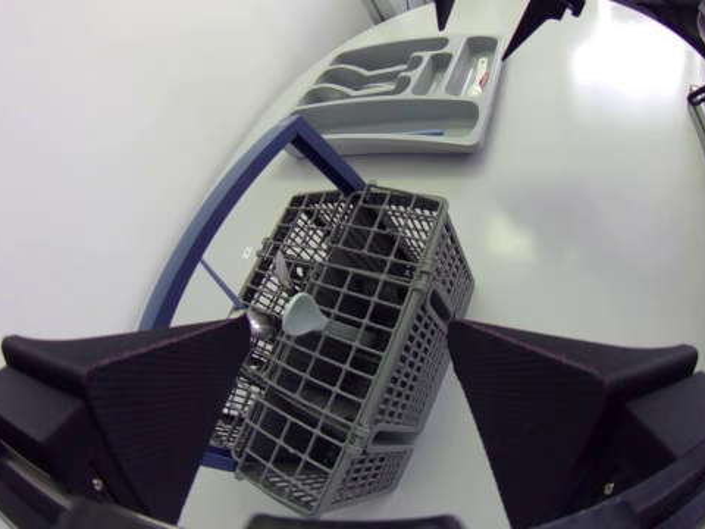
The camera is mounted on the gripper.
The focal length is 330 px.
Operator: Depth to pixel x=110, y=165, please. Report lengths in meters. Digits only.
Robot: 0.508
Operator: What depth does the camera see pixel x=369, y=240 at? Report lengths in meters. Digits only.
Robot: 0.214
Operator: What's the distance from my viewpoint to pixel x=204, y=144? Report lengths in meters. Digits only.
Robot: 0.671
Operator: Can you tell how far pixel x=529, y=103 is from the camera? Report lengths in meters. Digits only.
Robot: 0.365
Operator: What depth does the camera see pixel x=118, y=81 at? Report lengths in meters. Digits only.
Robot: 0.473
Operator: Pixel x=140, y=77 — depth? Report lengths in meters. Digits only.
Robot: 0.508
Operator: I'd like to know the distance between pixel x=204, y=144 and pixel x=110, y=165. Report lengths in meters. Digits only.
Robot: 0.230
